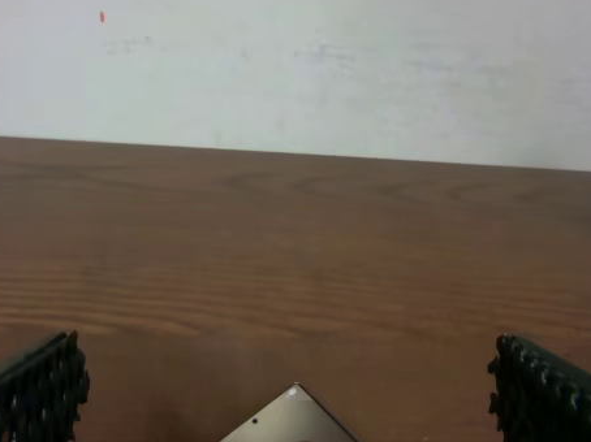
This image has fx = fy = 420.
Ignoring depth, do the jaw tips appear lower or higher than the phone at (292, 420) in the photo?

higher

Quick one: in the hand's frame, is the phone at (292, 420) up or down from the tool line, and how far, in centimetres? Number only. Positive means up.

-15.6

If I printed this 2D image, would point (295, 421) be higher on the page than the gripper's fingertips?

no

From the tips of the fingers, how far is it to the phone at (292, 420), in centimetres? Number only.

18.6

